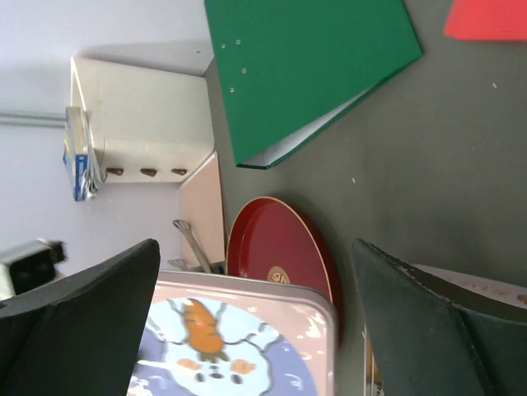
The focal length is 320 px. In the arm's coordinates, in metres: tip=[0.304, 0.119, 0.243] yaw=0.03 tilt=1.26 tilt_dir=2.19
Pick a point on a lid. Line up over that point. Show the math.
Lid: pixel (227, 336)
Where the gripper would land: (490, 231)
Error right in the picture ≈ -0.083 m
Error up in the picture ≈ -0.074 m
Picture right, in the arm's axes = (cos(yaw), sin(yaw)) = (cos(0.03), sin(0.03)) = (1.000, 0.030)
Picture up, in the arm's axes = (-sin(yaw), cos(yaw)) = (-0.030, 1.000)
Move = error right * picture right + error up * picture up = -0.083 * (1.000, 0.030) + (-0.074) * (-0.030, 1.000) = (-0.081, -0.076) m
Target = tip + move = (0.304, 0.119) + (-0.081, -0.076) = (0.223, 0.043) m
Distance to move = sqrt((-0.081)^2 + (-0.076)^2) = 0.111 m
Lined up already (within 0.02 m)? 0.111 >= 0.02, so no
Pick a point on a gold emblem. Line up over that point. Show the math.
Gold emblem: pixel (277, 274)
Where the gripper would land: (490, 231)
Error right in the picture ≈ -0.316 m
Error up in the picture ≈ -0.086 m
Picture right, in the arm's axes = (cos(yaw), sin(yaw)) = (cos(0.03), sin(0.03)) = (1.000, 0.030)
Picture up, in the arm's axes = (-sin(yaw), cos(yaw)) = (-0.030, 1.000)
Move = error right * picture right + error up * picture up = -0.316 * (1.000, 0.030) + (-0.086) * (-0.030, 1.000) = (-0.313, -0.095) m
Target = tip + move = (0.304, 0.119) + (-0.313, -0.095) = (-0.009, 0.024) m
Distance to move = sqrt((-0.313)^2 + (-0.095)^2) = 0.327 m
Lined up already (within 0.02 m)? 0.327 >= 0.02, so no
